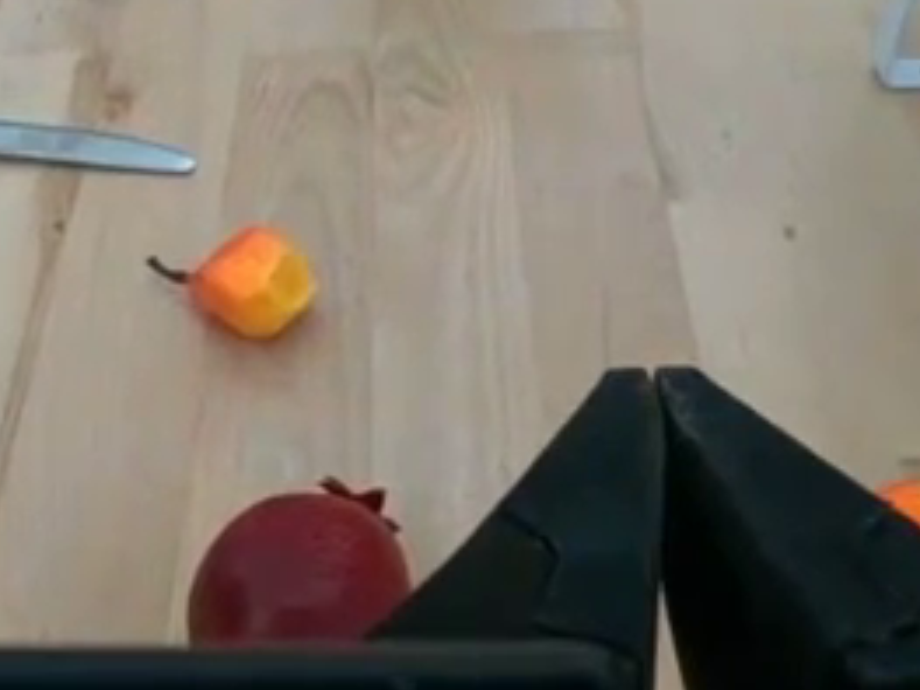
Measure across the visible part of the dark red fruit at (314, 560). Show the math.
Real size ≈ 4.3 cm
Edge pixels: (202, 564), (405, 558)
Apparent size = √((405 - 202)² + (564 - 558)²) = 203 px
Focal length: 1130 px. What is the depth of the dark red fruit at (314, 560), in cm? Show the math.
Depth = focal length × real size / apparent size = 1130 × 4.3 / 203 = 23.9 cm
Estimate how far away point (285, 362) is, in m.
0.318
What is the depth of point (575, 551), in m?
0.068
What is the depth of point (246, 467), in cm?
29.4
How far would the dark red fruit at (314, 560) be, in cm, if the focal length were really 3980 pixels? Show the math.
Depth = focal length × real size / apparent size = 3980 × 4.3 / 203 = 84.3 cm
